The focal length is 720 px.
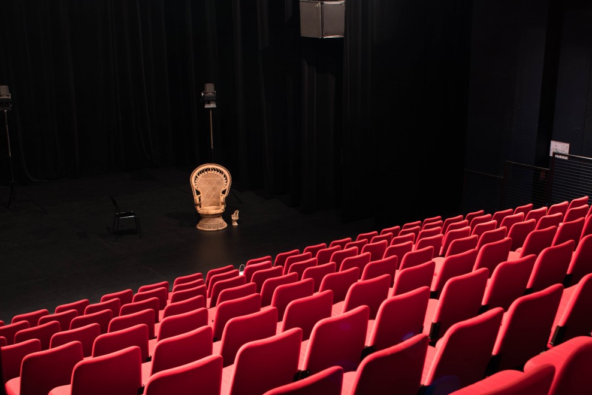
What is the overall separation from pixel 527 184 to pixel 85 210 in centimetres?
693

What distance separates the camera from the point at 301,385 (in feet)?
7.86

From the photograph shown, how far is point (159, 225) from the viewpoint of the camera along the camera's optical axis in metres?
10.5

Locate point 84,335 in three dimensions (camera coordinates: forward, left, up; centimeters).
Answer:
(497, 144, -95)

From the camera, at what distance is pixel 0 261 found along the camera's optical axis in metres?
9.01

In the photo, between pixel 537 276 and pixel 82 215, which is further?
pixel 82 215

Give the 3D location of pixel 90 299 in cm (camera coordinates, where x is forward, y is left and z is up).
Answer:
(797, 224, -112)

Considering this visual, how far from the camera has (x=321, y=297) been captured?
433cm

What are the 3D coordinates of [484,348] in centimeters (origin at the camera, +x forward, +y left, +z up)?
(313, -84, -68)

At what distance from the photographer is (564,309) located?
3.91 metres

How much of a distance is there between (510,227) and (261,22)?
6.51 meters

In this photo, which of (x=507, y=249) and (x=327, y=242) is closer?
(x=507, y=249)

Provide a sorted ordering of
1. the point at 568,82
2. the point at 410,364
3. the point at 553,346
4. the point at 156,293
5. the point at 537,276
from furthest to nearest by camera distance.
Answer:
the point at 568,82 > the point at 156,293 > the point at 537,276 > the point at 553,346 > the point at 410,364

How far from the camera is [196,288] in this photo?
652 centimetres

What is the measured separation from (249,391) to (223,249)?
6334mm

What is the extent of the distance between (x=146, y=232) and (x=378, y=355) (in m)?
7.96

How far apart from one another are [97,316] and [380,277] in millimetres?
2430

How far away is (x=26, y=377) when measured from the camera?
4.13 m

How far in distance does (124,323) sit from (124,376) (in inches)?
57.3

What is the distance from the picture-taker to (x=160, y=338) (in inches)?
171

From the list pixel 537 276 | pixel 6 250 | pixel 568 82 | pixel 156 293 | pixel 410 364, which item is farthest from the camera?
pixel 568 82

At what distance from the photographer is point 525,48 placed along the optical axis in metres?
11.2
